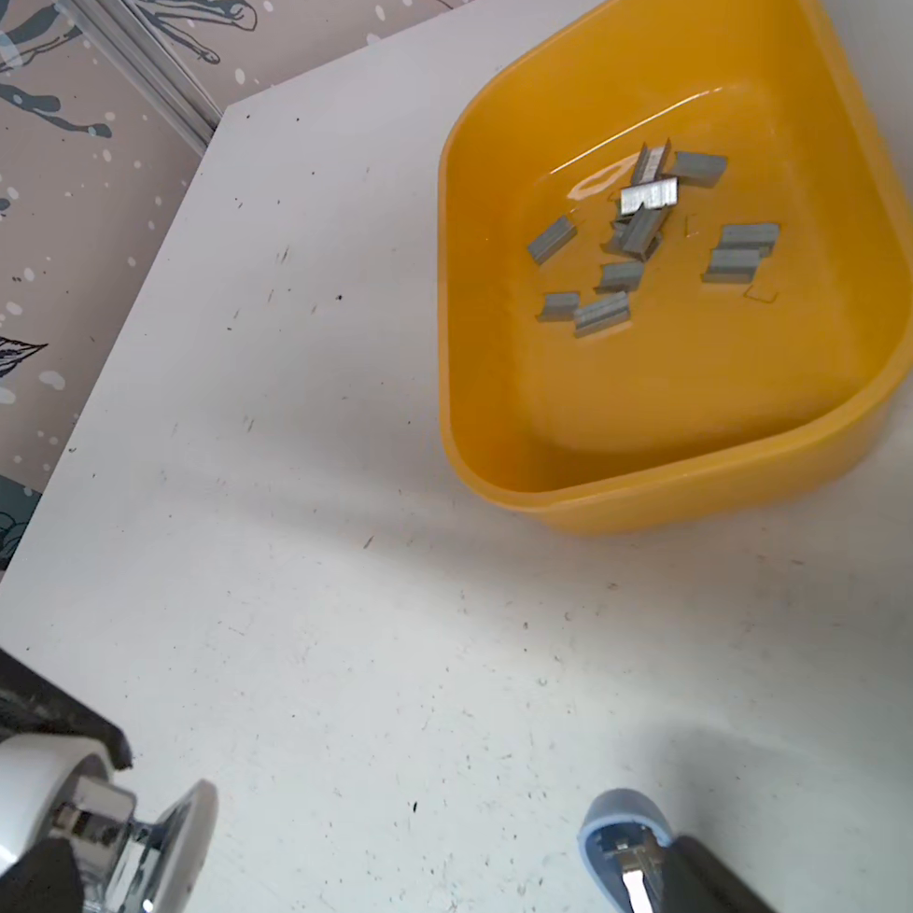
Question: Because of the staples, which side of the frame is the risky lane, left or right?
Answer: right

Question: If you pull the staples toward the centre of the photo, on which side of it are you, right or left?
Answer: left

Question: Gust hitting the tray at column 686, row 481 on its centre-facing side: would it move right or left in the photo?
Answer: right

